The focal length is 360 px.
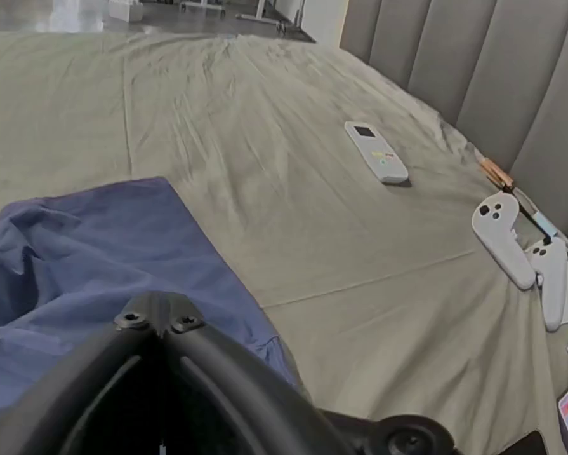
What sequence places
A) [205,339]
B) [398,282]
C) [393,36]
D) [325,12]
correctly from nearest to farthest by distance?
1. [205,339]
2. [398,282]
3. [393,36]
4. [325,12]

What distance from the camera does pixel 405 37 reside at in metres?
0.725

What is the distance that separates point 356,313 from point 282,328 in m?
0.069

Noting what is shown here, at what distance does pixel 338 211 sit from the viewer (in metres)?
0.397

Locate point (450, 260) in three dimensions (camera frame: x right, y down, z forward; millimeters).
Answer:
(187, 44, 388)

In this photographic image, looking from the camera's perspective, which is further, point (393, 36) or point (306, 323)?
point (393, 36)

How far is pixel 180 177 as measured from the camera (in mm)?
363

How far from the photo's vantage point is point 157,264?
10.72 inches

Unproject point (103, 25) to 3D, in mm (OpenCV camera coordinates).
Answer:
(-1364, -1575, 2249)

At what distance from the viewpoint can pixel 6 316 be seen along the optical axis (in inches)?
7.65

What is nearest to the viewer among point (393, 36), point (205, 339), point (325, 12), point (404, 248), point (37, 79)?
point (205, 339)

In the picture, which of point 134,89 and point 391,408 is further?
point 134,89

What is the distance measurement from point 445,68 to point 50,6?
374.0 cm

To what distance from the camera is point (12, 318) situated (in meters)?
0.196

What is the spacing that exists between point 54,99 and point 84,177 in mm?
197

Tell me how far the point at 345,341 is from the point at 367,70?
0.707 meters

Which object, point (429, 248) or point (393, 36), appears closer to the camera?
point (429, 248)

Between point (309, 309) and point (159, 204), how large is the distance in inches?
6.46

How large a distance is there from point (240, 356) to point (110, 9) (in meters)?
3.295

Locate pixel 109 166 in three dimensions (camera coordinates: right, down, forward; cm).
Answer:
(-18.1, -6.1, 34.1)

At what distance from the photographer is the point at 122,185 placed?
0.324 meters

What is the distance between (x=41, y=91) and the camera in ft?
1.349

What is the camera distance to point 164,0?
3105mm
